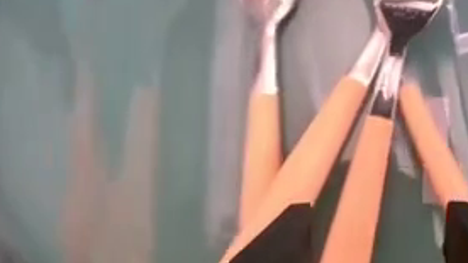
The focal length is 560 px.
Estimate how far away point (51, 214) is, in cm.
21.3
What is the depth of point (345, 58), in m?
0.210
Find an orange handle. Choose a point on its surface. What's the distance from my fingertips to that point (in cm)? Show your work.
Where the fingertips would meet: pixel (372, 241), depth ≈ 10.9 cm
Orange handle: pixel (261, 163), depth ≈ 20.1 cm
Ahead = object depth - fingertip depth = 20.1 - 10.9 = 9.2 cm
Right of the fingertips ≈ -3.1 cm
Down from the fingertips ≈ -1.2 cm
Straight-line distance = sqrt(ahead^2 + right^2 + down^2) = sqrt(9.2^2 + (-3.1)^2 + (-1.2)^2) = 9.8 cm
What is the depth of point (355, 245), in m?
0.191
